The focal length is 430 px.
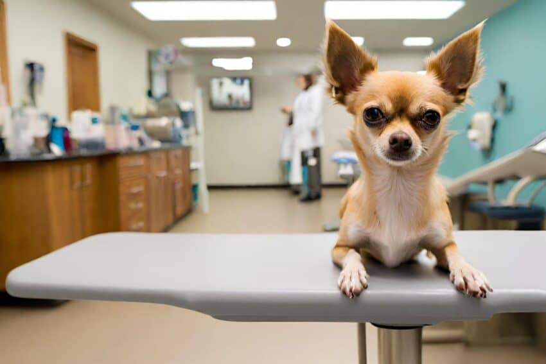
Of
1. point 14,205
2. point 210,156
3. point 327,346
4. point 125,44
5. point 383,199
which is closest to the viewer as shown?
point 383,199

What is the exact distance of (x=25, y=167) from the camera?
209 cm

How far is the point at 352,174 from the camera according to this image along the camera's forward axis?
10.1 ft

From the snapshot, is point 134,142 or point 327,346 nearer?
point 327,346

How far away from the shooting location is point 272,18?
2.71m

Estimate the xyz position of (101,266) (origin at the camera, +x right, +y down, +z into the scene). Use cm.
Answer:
(-30, 15, 76)

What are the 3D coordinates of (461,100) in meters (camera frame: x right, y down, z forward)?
(0.31, -0.13, 0.69)

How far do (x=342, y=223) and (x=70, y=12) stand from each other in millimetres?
3716

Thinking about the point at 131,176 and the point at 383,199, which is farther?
the point at 131,176

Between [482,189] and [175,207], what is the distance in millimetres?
2687

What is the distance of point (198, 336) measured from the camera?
1.86 meters

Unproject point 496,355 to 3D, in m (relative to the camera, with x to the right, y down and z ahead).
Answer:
(0.85, 0.66, 1.62)

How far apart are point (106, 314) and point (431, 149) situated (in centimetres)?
188

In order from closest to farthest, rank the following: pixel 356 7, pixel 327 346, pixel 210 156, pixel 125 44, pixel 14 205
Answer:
pixel 327 346, pixel 14 205, pixel 356 7, pixel 210 156, pixel 125 44

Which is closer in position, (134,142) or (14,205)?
(14,205)

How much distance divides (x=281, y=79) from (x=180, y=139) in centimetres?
166

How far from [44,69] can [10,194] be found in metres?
1.55

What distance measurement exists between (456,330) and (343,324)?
18.2 inches

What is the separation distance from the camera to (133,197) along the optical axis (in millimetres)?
3066

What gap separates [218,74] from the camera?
2262mm

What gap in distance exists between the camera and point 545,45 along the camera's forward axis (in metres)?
2.88

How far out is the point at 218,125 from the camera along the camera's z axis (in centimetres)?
331

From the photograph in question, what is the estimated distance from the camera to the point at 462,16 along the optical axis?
5.96ft
